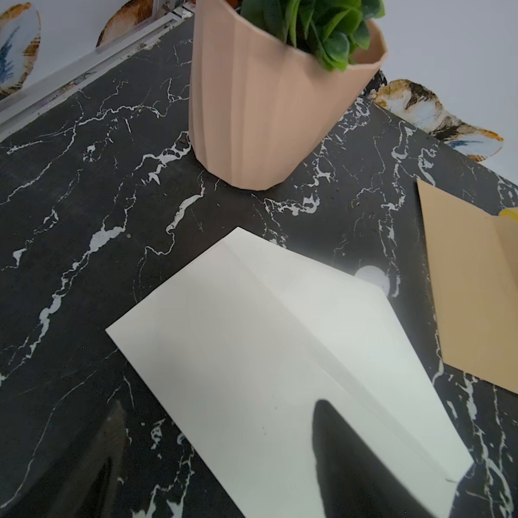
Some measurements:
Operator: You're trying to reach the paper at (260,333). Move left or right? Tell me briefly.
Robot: Right, judging by the image.
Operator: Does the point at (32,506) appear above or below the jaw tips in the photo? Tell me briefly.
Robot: In the photo, the point at (32,506) is below the jaw tips.
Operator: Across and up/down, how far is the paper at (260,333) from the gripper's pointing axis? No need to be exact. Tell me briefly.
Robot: It's 1 inch to the right and 2 inches down.
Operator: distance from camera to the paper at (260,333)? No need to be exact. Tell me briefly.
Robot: That's 8 inches.
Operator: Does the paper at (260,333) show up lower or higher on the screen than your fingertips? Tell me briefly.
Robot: In the picture, the paper at (260,333) appears higher than the fingertips.
